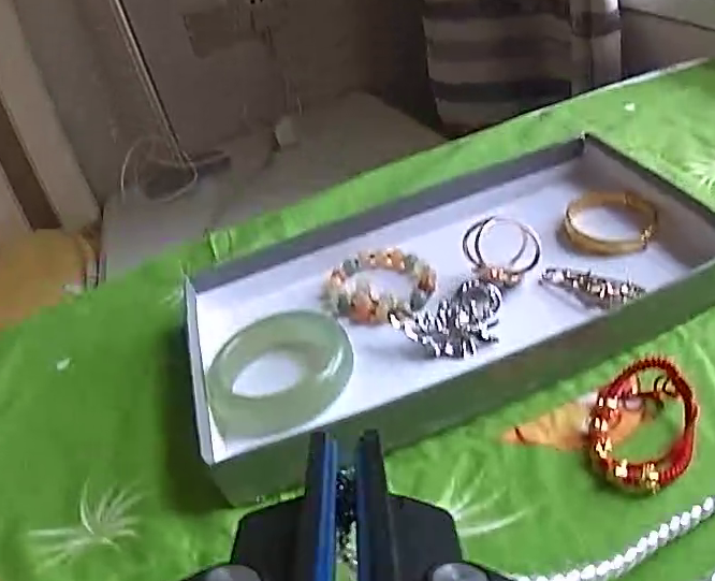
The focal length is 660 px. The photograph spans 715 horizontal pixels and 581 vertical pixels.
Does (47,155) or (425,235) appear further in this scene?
(47,155)

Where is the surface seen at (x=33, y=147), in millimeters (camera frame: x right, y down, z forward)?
(-540, -239, 993)

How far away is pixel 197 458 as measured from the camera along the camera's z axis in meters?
0.320

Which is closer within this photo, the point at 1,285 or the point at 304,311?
the point at 304,311

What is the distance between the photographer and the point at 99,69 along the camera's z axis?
101.8cm

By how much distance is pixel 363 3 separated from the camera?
111.6 centimetres

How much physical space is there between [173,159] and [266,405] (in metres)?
0.838

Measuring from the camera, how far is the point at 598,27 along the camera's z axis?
2.186 feet

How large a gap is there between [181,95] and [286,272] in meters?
0.788

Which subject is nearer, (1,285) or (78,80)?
(1,285)

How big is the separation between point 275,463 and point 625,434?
0.500 feet

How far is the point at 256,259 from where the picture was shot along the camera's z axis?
416mm

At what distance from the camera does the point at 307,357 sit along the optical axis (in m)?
0.358

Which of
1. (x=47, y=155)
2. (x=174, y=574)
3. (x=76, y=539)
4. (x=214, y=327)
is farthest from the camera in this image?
(x=47, y=155)

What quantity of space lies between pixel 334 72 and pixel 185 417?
94.1cm

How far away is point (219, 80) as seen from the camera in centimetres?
110.0

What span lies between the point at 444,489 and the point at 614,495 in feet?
0.235

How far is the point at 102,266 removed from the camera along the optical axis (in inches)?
34.90

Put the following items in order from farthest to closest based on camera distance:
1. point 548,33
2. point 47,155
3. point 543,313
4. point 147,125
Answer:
point 147,125, point 47,155, point 548,33, point 543,313

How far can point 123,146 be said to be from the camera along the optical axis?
1.091 metres

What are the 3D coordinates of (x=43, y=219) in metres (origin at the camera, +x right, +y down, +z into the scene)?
(-0.554, -0.126, 1.072)

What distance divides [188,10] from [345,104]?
0.323m

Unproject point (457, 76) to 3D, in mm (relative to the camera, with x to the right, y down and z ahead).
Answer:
(145, -307, 910)
